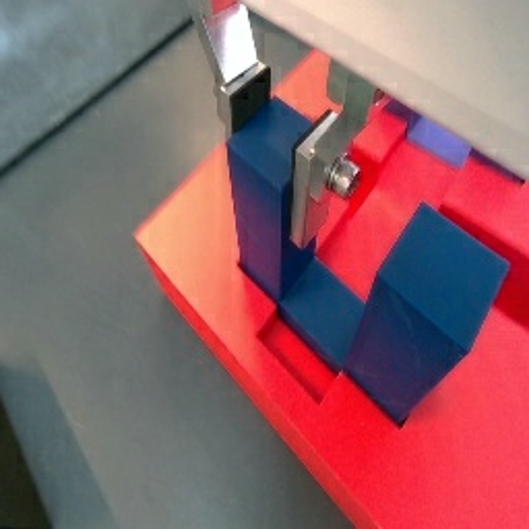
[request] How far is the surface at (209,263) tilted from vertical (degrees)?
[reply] About 90 degrees
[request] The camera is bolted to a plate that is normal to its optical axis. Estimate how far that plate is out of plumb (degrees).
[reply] About 56 degrees
